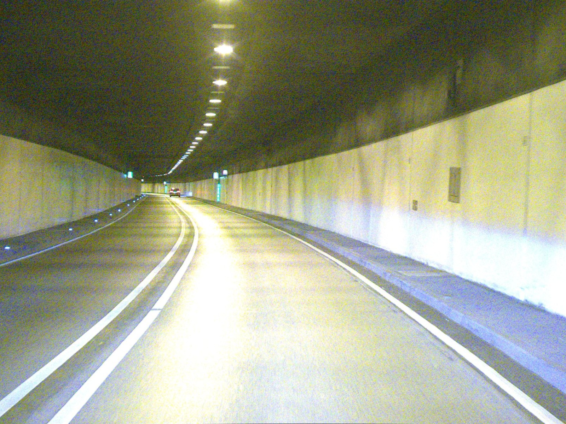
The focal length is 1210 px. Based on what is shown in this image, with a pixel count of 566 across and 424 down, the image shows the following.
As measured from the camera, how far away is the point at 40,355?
10766 millimetres

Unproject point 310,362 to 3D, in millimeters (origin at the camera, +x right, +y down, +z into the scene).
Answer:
(238, 1319, 10661)

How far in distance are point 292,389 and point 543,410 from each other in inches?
75.8

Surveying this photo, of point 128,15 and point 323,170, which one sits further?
point 323,170

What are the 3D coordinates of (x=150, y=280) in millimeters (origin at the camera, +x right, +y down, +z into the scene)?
(-2192, 1121, 20064)

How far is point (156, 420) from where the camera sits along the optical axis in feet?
25.9

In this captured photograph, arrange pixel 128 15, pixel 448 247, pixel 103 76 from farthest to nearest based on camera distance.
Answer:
pixel 103 76 > pixel 128 15 > pixel 448 247

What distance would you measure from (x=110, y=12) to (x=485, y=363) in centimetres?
1473

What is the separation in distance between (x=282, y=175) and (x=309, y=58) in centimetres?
3709

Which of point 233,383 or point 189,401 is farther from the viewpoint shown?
point 233,383

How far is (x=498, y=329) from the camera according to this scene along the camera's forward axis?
12530mm

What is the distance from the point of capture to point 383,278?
21.3 m

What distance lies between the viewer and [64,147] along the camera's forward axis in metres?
42.2

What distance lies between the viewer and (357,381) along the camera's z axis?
381 inches

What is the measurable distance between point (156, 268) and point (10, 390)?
14071 mm

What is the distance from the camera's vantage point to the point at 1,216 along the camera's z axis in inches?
1190

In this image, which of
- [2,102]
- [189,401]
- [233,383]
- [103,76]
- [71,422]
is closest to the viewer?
[71,422]

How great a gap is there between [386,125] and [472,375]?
2126 centimetres

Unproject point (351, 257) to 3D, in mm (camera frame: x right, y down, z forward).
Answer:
(1581, 1043, 27827)

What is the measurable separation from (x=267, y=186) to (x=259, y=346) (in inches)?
2620

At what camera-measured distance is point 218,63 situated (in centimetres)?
3222

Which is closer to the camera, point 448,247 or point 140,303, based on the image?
point 140,303

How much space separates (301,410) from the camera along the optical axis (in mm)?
8356
